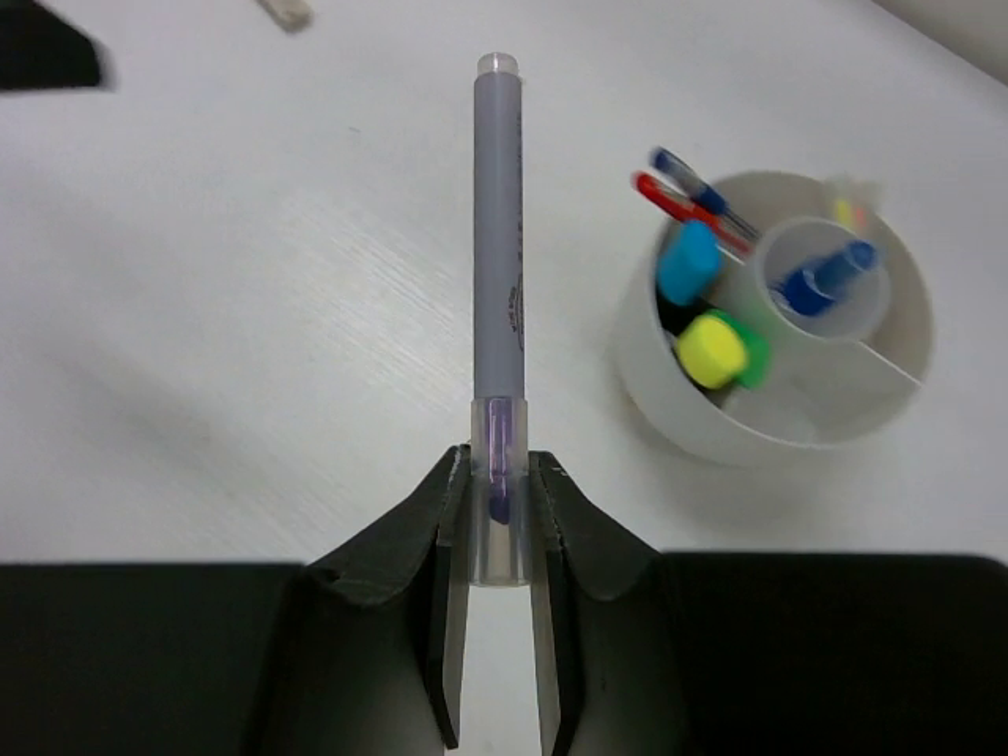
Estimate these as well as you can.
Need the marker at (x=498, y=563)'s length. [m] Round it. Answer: 0.11 metres
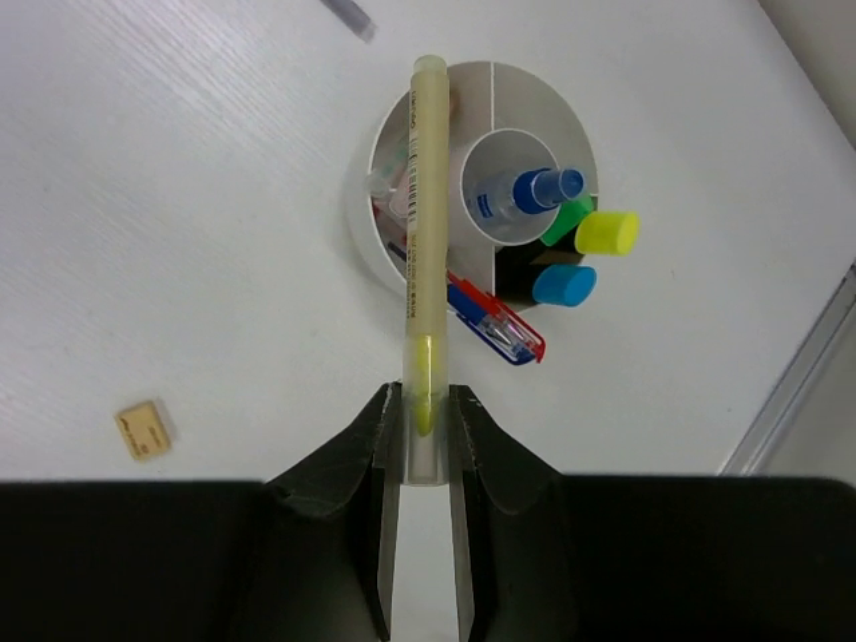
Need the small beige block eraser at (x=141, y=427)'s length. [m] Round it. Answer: 0.03 metres
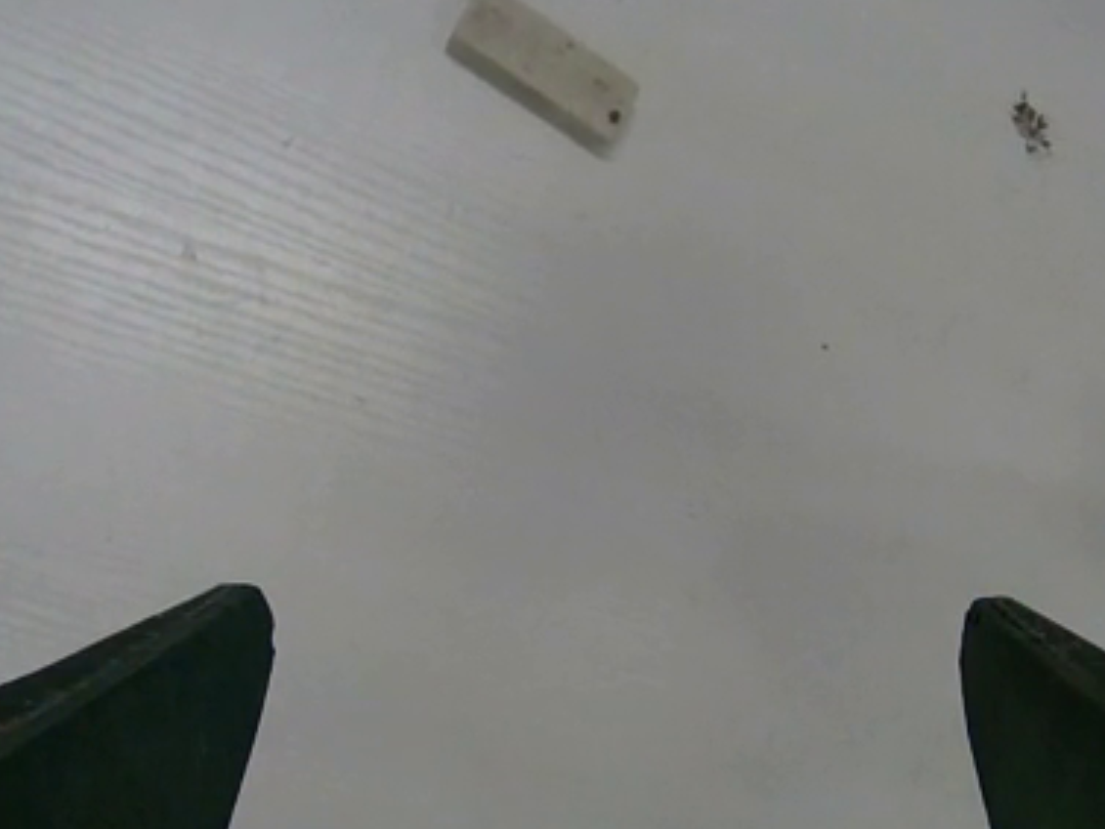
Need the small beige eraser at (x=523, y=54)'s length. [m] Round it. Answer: 0.05 metres
